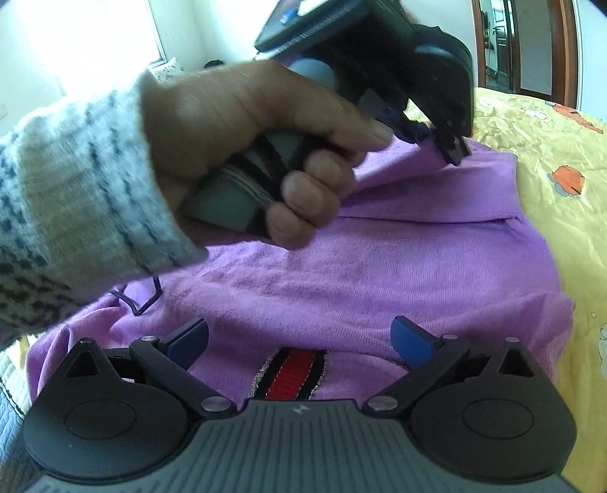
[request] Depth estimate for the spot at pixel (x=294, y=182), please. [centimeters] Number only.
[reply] 11.6
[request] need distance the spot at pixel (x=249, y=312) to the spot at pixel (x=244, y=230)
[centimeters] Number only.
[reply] 7.0
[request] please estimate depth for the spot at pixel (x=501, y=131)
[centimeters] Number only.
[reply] 33.2
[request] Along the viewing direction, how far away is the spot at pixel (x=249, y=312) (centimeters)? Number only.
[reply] 17.0
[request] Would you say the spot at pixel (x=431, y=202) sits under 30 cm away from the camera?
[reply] Yes.
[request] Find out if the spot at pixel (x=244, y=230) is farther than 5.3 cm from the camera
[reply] Yes.
